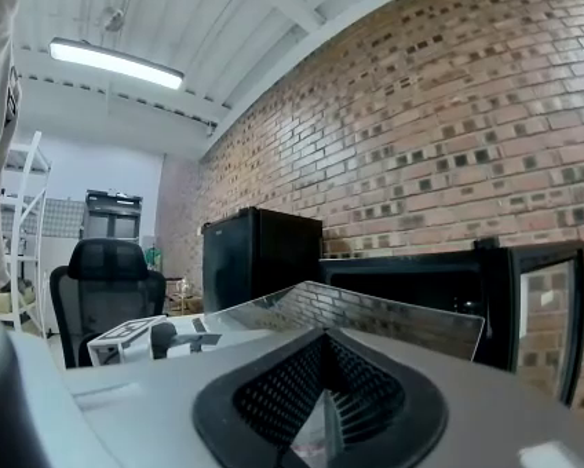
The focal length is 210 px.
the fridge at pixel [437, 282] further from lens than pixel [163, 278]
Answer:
no
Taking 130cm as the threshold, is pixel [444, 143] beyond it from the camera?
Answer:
no
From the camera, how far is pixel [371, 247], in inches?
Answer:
29.8in
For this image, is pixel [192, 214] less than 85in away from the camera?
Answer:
no
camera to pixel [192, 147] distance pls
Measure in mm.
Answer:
2530mm
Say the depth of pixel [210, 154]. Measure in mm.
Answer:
2395mm
